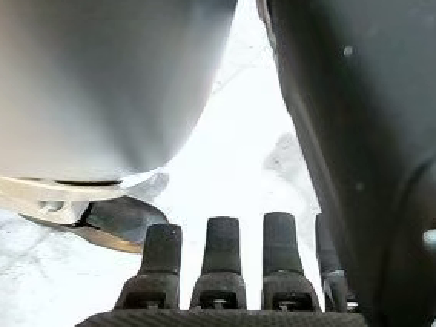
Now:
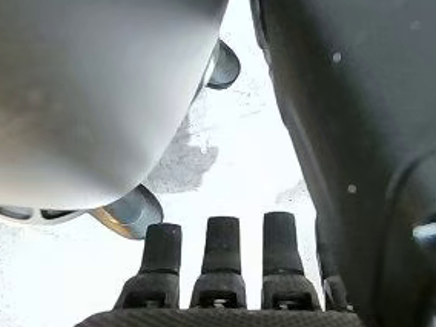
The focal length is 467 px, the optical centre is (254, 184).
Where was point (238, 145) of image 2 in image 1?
[211, 127]
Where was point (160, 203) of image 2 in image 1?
[161, 208]
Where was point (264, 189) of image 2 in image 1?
[251, 158]
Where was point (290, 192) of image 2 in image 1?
[275, 152]
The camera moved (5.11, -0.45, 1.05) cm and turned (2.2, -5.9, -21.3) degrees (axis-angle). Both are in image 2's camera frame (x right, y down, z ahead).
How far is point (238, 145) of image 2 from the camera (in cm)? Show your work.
Same point in image 1: (211, 127)
Lens distortion: small
Without the rotation = (211, 127) rotated by (-2.2, 5.9, 21.3) degrees = (278, 142)
Disparity in x = 278 − 238 = 40 px
Pixels from centre = 278 − 254 = 24 px
Depth = (focal length × move right − pixels from centre × move ahead) / disparity = (467 × 5.11 − 24 × 1.05) / 40 = (2386.37 − 25.2) / 40 = 2361.17 / 40 = 59.0 cm
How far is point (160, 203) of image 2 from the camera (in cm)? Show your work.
Same point in image 1: (161, 208)
Lens distortion: small
Without the rotation = (161, 208) rotated by (-2.2, 5.9, 21.3) degrees = (203, 199)
Disparity in x = 203 − 160 = 43 px
Pixels from centre = 203 − 254 = -51 px
Depth = (focal length × move right − pixels from centre × move ahead) / disparity = (467 × 5.11 − (-51) × 1.05) / 43 = (2386.37 − (-53.55)) / 43 = 2439.92 / 43 = 56.7 cm
